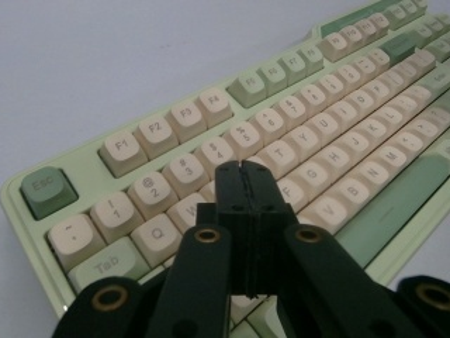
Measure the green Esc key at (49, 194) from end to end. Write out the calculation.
Physical size: about 1.9 cm
Edges: (36, 170), (57, 208)
Size in pixels = sqrt((57 - 36)^2 + (208 - 170)^2) = 43 px
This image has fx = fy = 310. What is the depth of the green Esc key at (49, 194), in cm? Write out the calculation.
Depth = focal length * physical size / size in pixels = 310 * 1.9 / 43 = 13.7 cm
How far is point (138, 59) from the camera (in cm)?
24.8
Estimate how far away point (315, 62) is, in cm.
20.4
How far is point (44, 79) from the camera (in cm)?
22.5
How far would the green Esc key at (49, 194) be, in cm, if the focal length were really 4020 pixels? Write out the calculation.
Depth = focal length * physical size / size in pixels = 4020 * 1.9 / 43 = 177.6 cm
